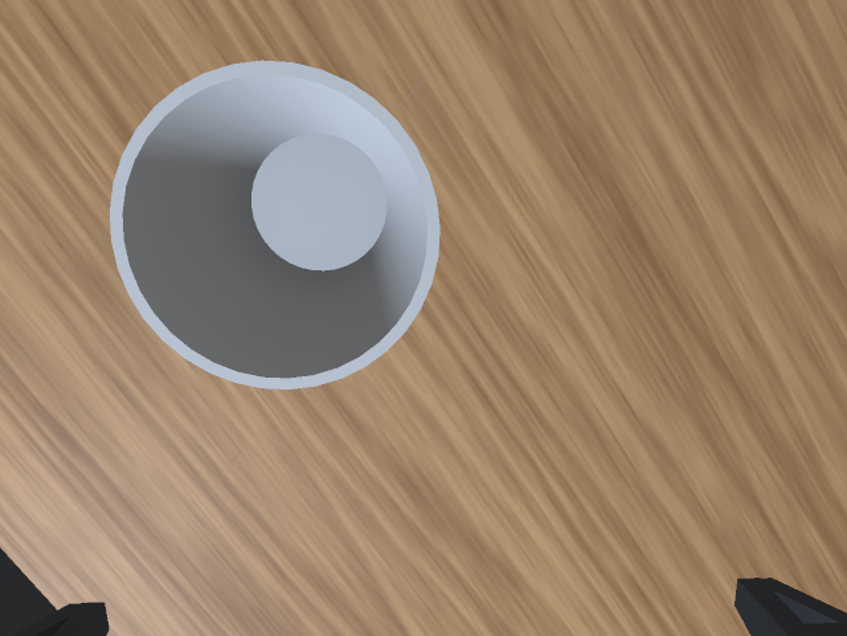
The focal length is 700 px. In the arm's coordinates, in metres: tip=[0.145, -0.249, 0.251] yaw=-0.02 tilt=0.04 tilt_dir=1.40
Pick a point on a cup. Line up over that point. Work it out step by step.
Cup: at (274, 224)
Spot straight below the gripper: (411, 313)
Offset right in the image ≈ -0.049 m
Offset up in the image ≈ 0.036 m
Image right, in the arm's axes = (cos(yaw), sin(yaw)) = (cos(-0.02), sin(-0.02)) = (1.000, -0.020)
Image up, in the arm's axes = (-sin(yaw), cos(yaw)) = (0.020, 1.000)
Move = offset right × image right + offset up × image up = -0.049 × (1.000, -0.020) + 0.036 × (0.020, 1.000) = (-0.048, 0.037) m
Goal = tip + move = (0.145, -0.249) + (-0.048, 0.037) = (0.097, -0.212) m
Distance to move = √((-0.048)² + 0.037²) = 0.061 m
Lined up before the move (within 0.02 m)? 0.061 ≥ 0.02, so no
